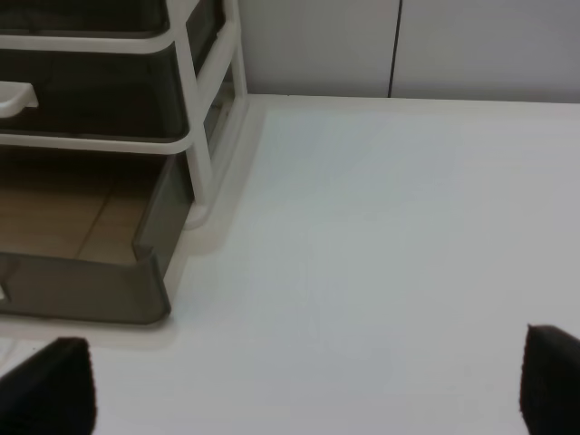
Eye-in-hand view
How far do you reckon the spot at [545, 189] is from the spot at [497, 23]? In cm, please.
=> 21.1
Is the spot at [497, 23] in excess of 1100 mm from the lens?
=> nope
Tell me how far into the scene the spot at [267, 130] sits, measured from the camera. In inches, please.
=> 25.0
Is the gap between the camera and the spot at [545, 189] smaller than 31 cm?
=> nope
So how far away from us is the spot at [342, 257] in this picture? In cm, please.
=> 49.8
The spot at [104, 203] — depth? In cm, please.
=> 54.6
